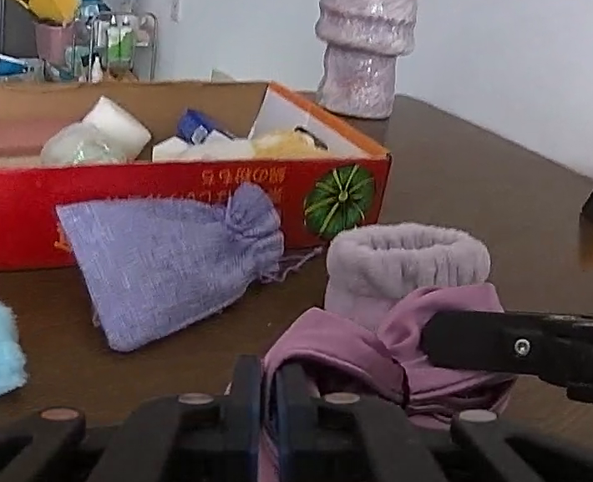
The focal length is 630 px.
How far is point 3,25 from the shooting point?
9.292ft

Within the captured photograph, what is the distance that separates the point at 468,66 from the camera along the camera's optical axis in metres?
0.929

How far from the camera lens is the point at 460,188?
637mm

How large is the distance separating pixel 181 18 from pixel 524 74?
4.803 ft

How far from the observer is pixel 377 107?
0.838m

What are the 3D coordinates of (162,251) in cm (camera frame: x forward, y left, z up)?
(33.8, 7.3, -0.6)

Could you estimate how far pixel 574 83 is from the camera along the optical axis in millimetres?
764

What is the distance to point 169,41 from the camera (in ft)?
6.961

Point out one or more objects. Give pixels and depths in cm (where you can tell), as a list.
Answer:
- lavender pouch (174, 267): 33.5 cm
- purple satin cloth (357, 351)
- red box (9, 220): 35.0 cm

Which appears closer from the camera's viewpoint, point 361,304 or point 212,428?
point 212,428

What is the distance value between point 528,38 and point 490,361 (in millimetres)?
730

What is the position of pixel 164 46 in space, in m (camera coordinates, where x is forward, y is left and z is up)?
(2.170, 0.481, 0.709)

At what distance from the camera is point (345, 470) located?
0.092 m

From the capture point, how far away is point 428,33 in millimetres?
1000

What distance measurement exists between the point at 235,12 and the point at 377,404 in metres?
1.709

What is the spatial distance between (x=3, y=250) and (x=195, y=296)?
130mm

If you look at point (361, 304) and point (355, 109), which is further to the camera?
point (355, 109)

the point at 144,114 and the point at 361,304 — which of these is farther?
the point at 144,114
